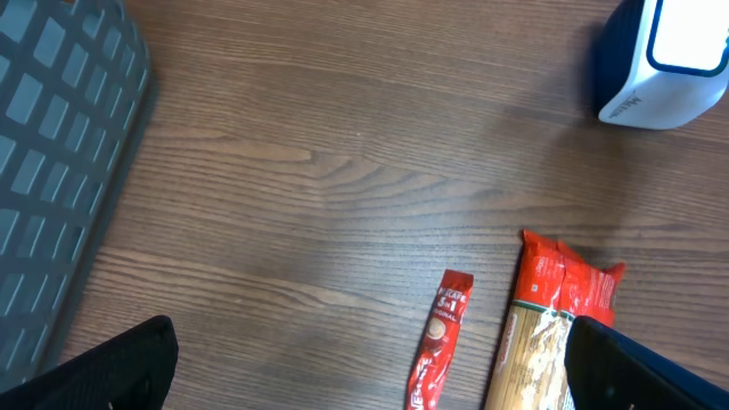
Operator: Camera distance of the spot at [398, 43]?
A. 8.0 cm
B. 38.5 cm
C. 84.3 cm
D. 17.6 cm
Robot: B
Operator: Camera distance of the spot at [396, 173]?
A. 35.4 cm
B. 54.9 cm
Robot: A
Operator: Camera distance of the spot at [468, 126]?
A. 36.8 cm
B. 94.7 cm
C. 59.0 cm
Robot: A
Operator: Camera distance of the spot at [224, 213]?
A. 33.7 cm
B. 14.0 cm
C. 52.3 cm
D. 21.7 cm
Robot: A
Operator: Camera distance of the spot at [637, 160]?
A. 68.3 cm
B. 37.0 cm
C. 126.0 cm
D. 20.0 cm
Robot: B
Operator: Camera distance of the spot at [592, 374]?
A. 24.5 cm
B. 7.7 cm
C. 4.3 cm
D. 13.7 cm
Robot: B
